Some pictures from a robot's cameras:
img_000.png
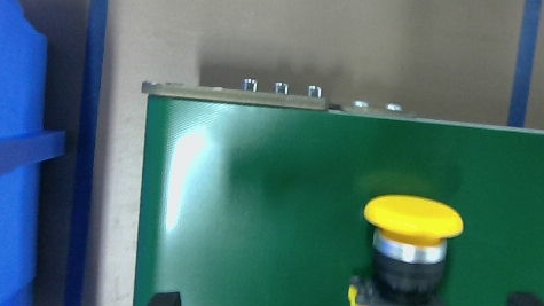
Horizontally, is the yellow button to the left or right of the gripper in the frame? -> right
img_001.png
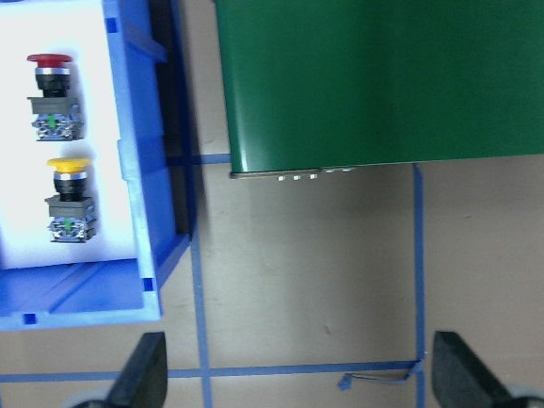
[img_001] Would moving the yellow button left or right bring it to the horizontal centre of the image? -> right
